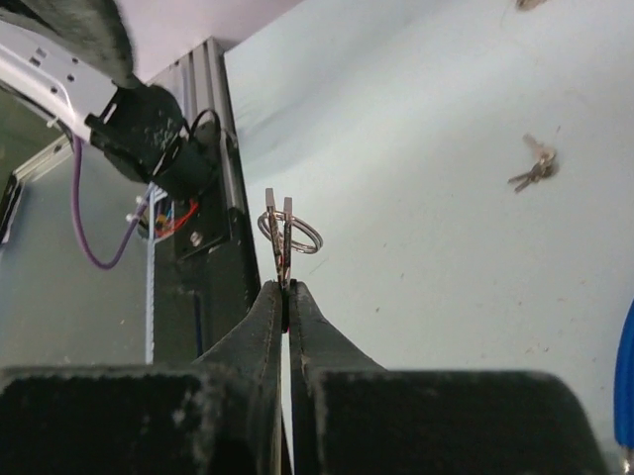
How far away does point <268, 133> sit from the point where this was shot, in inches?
Point <268, 133> sits about 19.9 inches away.
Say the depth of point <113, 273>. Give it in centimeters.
Close to 51.9 centimeters.
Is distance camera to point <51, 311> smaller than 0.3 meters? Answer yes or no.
No
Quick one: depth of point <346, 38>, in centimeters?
Approximately 52.2 centimeters.
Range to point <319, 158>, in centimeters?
It's about 44.8 centimeters away.
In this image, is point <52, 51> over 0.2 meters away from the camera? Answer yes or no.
Yes
